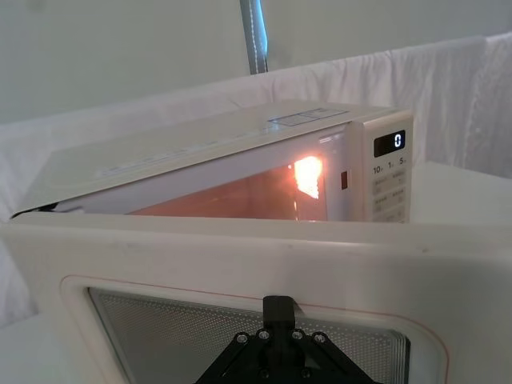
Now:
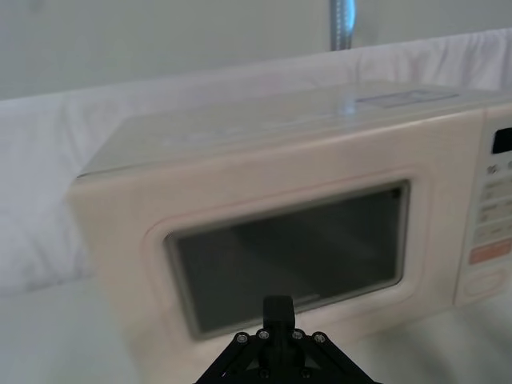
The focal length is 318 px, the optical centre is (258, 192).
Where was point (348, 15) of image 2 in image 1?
[262, 41]
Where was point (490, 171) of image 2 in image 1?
[375, 171]
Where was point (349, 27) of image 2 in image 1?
[264, 51]
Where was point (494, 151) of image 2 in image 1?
[375, 155]
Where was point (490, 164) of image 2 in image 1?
[375, 165]
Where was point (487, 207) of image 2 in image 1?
[379, 199]
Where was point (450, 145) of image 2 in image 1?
[342, 153]
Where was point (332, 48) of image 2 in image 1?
[251, 70]
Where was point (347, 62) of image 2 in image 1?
[263, 84]
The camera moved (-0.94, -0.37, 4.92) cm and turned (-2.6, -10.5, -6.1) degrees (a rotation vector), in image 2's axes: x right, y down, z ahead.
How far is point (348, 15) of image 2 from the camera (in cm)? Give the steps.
In image 1: (262, 41)
Lens distortion: small
Without the rotation = (262, 41) rotated by (2.6, 10.5, 6.1) degrees = (340, 23)
Parallax in x = 340 − 348 = -8 px, too small to triangulate
Estimated depth ≈ 81.8 cm
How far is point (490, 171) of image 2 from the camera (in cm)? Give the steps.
In image 1: (375, 171)
Lens distortion: small
Without the rotation = (375, 171) rotated by (2.6, 10.5, 6.1) degrees = (450, 171)
Parallax in x = 450 − 490 = -40 px
Pixels from centre = 450 − 258 = 192 px
Depth = (focal length × move right − pixels from centre × move ahead) / parallax = (318 × (-0.94) − 192 × 4.92) / (-40) = (-298.92 − 944.64) / (-40) = -1243.56 / (-40) = 31.1 cm
